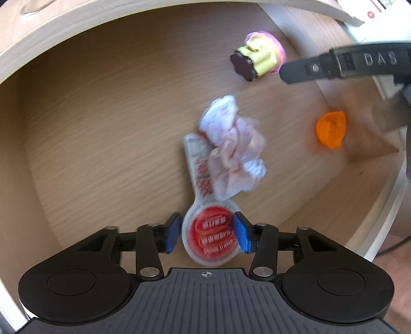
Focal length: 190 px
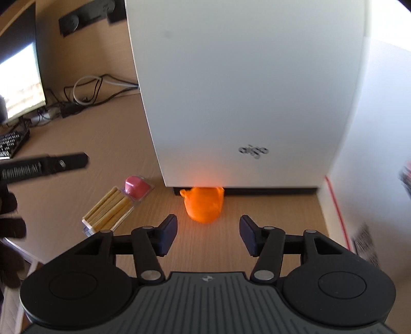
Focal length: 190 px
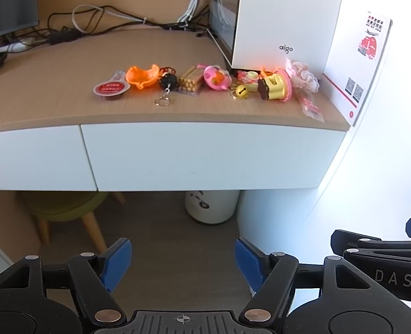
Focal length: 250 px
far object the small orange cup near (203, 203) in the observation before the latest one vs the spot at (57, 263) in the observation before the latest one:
the small orange cup near (203, 203) in the observation before the latest one
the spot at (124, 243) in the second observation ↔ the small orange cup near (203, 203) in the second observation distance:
0.135 m
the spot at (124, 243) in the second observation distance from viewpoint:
0.083 m
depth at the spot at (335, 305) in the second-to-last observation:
0.035 m
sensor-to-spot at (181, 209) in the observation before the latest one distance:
0.240 m
